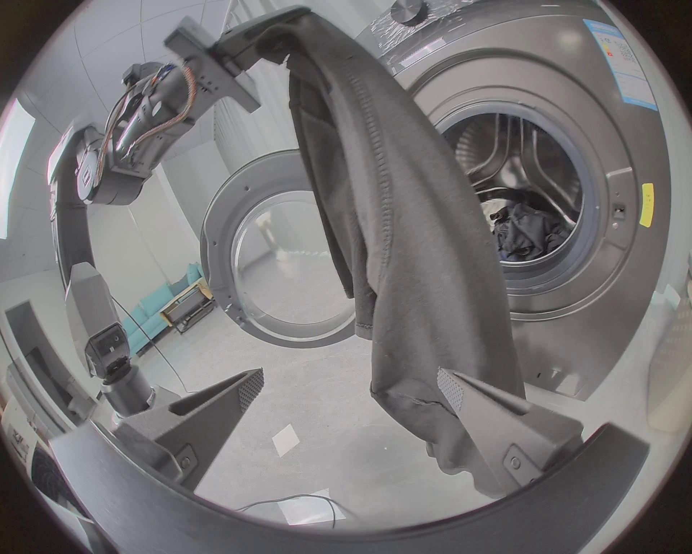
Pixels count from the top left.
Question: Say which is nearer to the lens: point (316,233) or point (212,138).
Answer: Point (316,233).

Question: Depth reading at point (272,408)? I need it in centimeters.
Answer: Around 62.0 centimeters.

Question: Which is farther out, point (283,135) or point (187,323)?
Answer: Point (187,323).

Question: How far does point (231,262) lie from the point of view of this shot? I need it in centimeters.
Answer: Around 35.0 centimeters.

